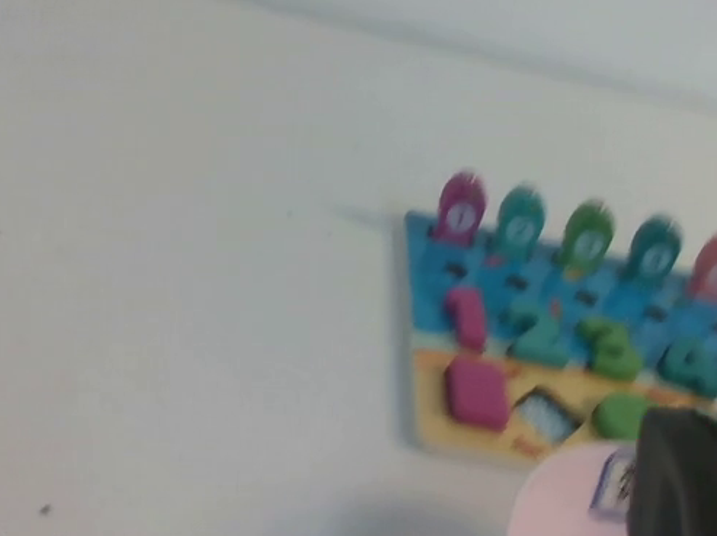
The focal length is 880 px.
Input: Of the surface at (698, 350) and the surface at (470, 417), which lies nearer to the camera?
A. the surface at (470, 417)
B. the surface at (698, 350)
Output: A
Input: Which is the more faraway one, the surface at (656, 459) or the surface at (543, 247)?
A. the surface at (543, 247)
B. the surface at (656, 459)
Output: A
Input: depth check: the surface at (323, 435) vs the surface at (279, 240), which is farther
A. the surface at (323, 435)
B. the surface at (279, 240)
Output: B
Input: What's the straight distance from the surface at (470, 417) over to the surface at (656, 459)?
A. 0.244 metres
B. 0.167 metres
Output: A
